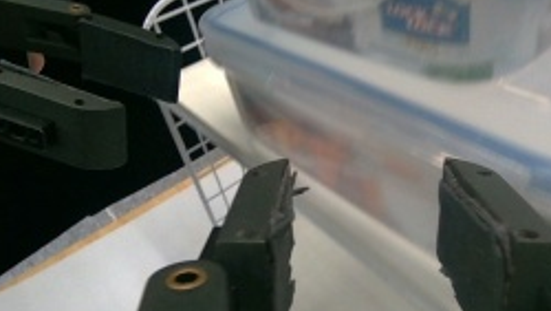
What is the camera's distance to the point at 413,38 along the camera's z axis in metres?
0.150

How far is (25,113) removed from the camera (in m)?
0.152

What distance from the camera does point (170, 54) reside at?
0.185 meters

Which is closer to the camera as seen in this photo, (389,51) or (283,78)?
(389,51)

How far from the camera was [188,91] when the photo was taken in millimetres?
315

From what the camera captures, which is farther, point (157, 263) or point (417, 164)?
point (157, 263)

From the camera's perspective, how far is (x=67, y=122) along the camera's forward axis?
14.4 centimetres

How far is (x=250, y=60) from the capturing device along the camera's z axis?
20.1 cm

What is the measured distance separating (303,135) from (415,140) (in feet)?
0.227

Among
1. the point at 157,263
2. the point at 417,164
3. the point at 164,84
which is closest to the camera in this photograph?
the point at 417,164

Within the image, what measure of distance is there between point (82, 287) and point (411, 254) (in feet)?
1.346

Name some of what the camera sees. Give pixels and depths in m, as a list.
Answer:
- large box (541,95): 0.129 m

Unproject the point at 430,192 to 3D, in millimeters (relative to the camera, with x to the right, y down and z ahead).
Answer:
(47, 11, 141)

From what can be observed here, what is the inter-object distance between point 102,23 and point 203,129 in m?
0.107

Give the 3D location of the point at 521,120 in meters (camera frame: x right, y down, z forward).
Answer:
(0.066, -0.010, 0.123)

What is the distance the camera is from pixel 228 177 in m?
0.572

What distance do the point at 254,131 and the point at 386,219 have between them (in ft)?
0.313

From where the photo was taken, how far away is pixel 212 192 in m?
0.558
